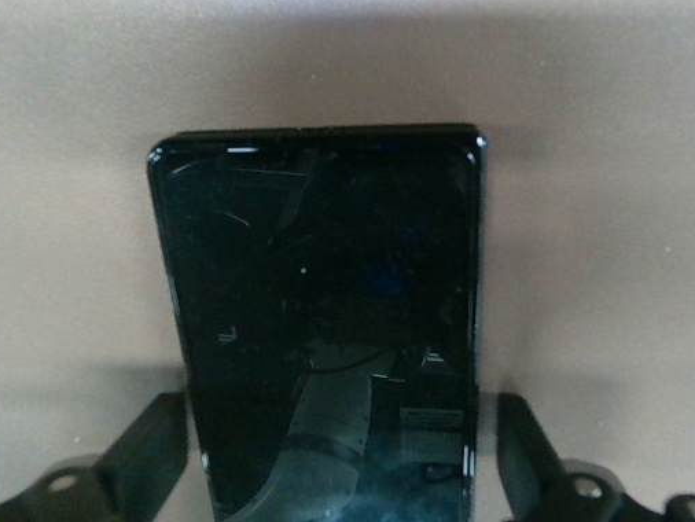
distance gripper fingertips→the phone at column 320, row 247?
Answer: 2.8 in.
